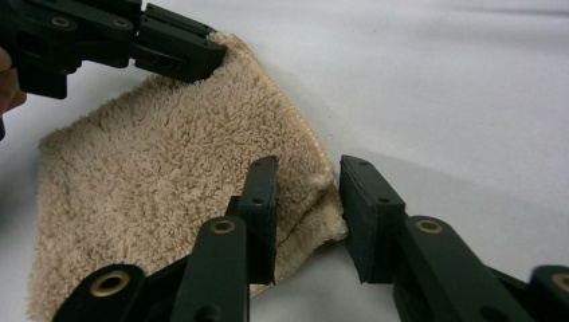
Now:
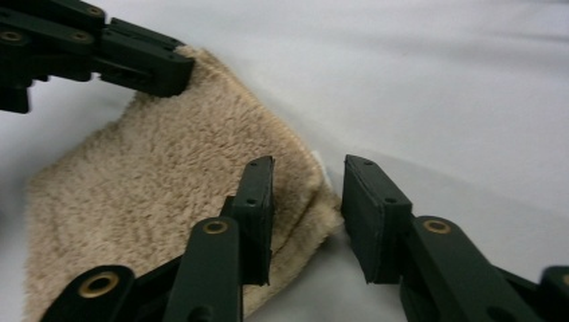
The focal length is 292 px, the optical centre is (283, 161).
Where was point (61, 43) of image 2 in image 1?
moved
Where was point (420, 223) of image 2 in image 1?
on the gripper
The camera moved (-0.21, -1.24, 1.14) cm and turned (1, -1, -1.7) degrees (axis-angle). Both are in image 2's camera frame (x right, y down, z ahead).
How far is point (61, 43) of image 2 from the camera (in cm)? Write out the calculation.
Same point in image 1: it moved, so can't triangulate
Depth by eye ≈ 11.3 cm
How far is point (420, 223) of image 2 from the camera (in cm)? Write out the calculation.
Same point in image 1: it moves with the camera, so can't triangulate
Depth by eye ≈ 6.6 cm
